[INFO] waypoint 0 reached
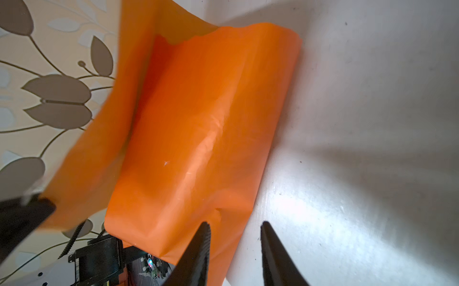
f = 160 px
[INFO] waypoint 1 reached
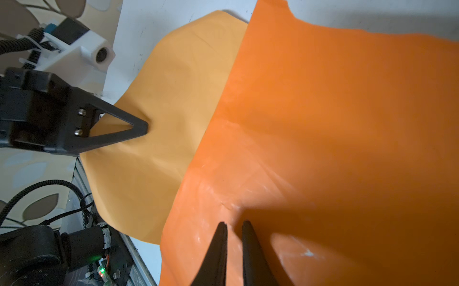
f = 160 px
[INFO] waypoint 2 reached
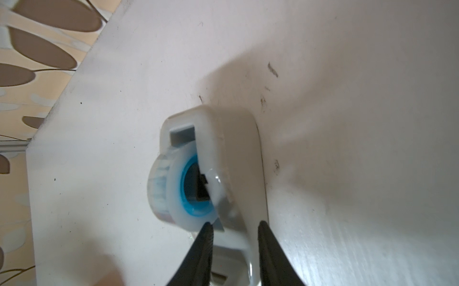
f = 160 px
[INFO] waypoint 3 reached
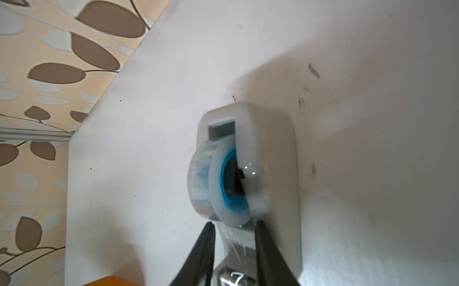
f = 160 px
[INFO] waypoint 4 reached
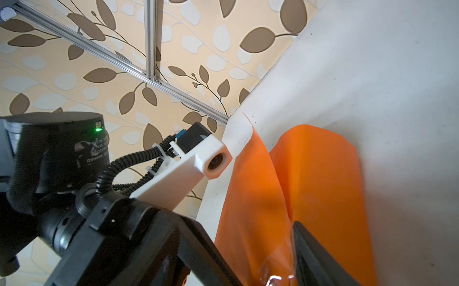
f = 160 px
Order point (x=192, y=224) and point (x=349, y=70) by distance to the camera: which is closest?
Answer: Point (x=192, y=224)
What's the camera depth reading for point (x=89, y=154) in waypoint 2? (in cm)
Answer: About 29.4 cm
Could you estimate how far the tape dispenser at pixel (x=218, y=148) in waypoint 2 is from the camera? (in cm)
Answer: About 8.9 cm
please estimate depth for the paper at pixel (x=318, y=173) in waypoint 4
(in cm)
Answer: About 12.3 cm
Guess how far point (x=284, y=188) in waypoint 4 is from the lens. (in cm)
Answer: About 12.5 cm
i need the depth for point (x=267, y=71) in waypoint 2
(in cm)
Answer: About 12.4 cm
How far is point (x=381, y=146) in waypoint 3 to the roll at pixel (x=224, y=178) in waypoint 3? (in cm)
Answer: About 9.4 cm
